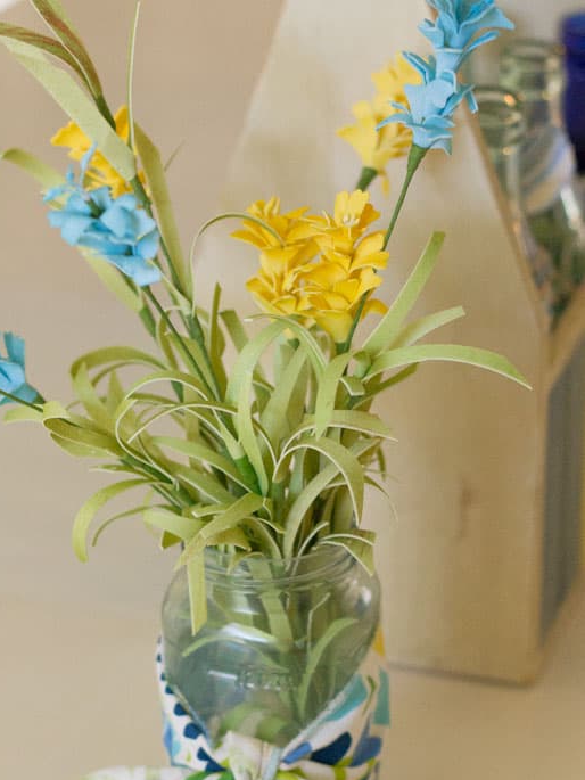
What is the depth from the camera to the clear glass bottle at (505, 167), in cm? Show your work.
Edge pixels: (502, 86), (547, 313)
Real span parallel to the image plane ~ 14.4 cm
Apparent span = sqrt((547 - 502)**2 + (313 - 86)**2) = 231 px
Focal length ~ 1310 px
Distance = focal length * real span / apparent span = 1310 * 14.4 / 231 = 81.7 cm
